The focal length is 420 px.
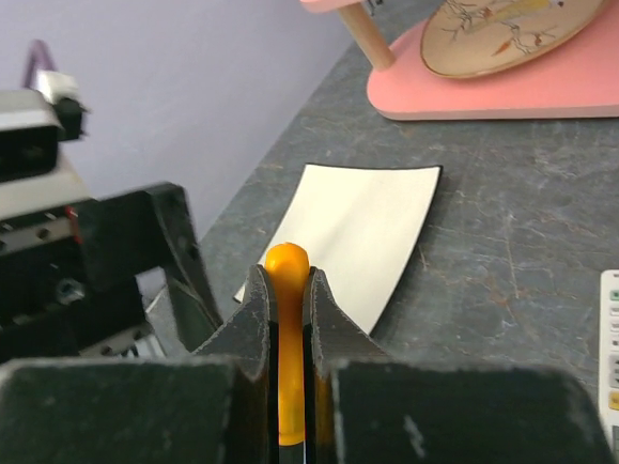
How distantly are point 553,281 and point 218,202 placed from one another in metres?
0.580

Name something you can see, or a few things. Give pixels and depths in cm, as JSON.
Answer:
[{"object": "painted dish", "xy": [520, 14], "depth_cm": 45.2}, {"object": "white sheet", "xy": [359, 228], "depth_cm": 47.1}]

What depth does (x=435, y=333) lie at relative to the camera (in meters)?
0.371

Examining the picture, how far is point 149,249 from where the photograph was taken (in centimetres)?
24.2

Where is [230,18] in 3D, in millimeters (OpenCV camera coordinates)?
(-131, -353, 681)

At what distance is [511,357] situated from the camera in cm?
32.4

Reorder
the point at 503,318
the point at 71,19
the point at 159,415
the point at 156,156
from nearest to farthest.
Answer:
the point at 159,415 < the point at 503,318 < the point at 71,19 < the point at 156,156

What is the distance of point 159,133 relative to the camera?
2.234 ft

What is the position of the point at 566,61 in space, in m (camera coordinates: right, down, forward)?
(0.244, -0.162, 0.398)

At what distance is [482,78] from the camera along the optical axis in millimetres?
454

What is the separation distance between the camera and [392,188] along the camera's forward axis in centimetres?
46.9

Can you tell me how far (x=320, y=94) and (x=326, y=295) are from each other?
0.638 metres

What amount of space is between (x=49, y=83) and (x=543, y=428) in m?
0.236

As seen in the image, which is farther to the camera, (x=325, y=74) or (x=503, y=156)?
(x=325, y=74)

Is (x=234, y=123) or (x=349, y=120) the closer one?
(x=349, y=120)

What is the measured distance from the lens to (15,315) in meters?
0.203

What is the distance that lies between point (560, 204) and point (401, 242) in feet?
0.468

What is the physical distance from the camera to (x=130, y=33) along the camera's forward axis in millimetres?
611
